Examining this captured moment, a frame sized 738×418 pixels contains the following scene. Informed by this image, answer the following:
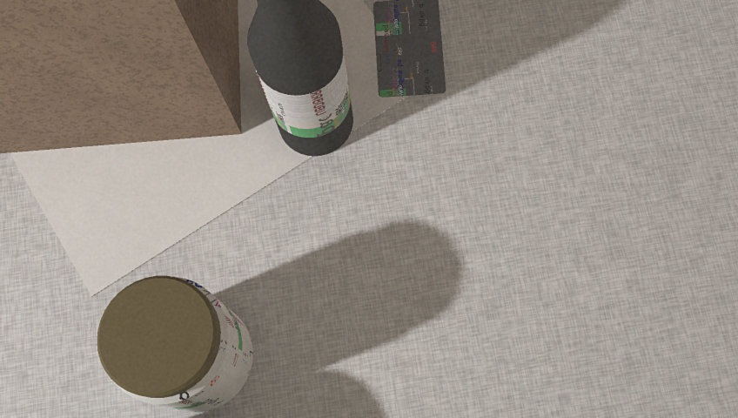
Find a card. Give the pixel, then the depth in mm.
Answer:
(408,48), 684 mm

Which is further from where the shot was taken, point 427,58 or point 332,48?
point 427,58

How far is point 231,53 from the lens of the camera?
654mm

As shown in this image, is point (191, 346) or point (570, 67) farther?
point (570, 67)

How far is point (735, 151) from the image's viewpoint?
650 mm

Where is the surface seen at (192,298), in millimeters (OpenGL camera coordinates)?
(-108, -55, -516)

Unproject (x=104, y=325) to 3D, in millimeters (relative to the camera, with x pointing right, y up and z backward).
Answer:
(-161, -71, -514)

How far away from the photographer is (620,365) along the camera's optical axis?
1.993 ft

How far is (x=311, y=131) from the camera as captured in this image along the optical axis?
613 millimetres

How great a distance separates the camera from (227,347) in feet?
1.732

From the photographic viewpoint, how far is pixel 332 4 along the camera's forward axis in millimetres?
699

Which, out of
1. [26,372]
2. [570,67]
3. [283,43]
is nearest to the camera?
[283,43]

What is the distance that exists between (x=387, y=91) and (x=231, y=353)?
0.823ft

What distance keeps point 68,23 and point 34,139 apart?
19.0 centimetres

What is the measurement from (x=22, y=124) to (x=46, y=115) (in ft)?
0.085

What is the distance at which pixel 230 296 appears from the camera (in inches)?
24.96

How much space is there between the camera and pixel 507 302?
2.047 feet

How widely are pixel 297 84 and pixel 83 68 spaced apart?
5.49 inches
